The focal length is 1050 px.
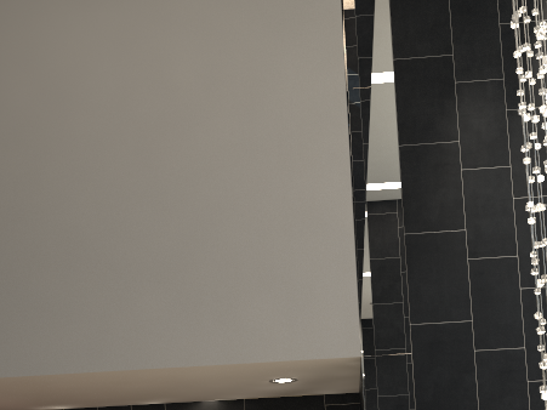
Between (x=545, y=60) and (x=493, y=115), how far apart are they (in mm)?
1184

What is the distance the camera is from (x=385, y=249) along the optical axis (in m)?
6.38

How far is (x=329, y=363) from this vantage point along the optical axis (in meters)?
6.32

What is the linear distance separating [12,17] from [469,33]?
9.50 ft

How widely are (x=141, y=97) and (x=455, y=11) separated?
202 centimetres

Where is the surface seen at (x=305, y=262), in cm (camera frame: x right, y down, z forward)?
(19, 35, 639)

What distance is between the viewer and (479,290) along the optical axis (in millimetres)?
6256

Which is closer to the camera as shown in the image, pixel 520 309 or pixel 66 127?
pixel 520 309

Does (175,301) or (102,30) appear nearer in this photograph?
(175,301)

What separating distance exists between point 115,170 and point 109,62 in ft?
2.35

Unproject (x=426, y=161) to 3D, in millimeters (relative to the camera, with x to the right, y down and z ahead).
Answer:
(928, -245, 6547)

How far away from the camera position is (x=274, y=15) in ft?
22.8

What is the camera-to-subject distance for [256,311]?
632cm

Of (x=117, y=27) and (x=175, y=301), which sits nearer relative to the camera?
(x=175, y=301)

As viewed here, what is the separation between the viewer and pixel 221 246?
21.2 ft

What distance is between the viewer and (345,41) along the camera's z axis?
6.85 meters

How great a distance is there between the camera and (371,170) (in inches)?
258

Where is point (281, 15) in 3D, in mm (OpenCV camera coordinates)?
(53, -1154, 6940)

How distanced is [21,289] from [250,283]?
4.66 feet

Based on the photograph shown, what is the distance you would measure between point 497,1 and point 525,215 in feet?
4.51

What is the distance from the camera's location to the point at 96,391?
6878 mm
